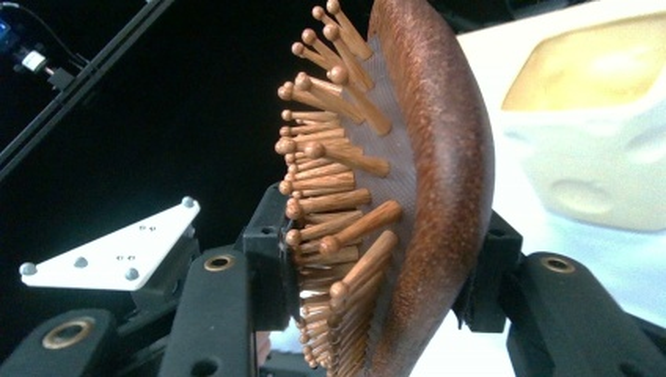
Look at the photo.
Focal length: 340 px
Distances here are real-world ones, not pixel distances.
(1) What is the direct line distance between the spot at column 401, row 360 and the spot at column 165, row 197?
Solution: 109.4 cm
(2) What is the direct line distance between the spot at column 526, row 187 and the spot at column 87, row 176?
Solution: 102.4 cm
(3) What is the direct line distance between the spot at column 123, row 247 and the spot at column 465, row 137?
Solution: 18.5 cm
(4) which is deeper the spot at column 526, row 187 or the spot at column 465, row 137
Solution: the spot at column 526, row 187
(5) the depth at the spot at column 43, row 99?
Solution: 82.4 cm
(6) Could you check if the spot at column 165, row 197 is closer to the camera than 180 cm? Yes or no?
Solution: yes
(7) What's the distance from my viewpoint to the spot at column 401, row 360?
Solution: 7.6 cm
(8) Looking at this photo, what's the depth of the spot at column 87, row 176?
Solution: 90.2 cm
